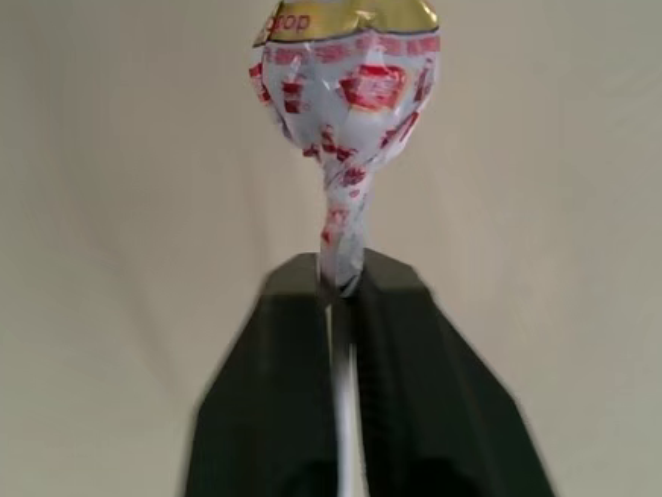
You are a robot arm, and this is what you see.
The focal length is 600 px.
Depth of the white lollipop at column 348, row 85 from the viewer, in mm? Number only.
82
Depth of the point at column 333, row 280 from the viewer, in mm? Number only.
88
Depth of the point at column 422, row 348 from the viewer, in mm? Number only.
72
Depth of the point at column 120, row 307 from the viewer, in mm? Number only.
135
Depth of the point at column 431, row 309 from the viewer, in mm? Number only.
78
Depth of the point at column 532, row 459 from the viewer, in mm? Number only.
65
